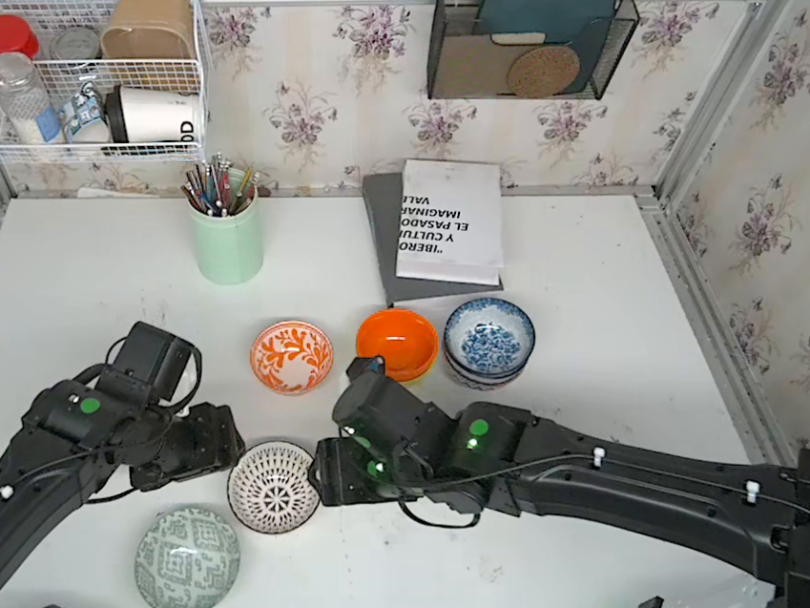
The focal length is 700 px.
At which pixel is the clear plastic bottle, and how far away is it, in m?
(18, 89), 0.868 m
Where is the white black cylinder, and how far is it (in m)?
(134, 115), 0.943 m
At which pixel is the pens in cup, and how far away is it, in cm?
(217, 186), 104.2 cm
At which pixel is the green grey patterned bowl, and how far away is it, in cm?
(188, 556), 82.9 cm
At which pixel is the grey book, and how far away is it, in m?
(383, 191), 1.237 m
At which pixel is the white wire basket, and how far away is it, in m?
(62, 76), 0.955 m
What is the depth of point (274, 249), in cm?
115.3
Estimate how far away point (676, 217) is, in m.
1.263
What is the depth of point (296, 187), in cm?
126.7
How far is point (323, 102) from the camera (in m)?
1.151
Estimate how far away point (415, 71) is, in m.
1.069
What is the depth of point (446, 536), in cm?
85.8
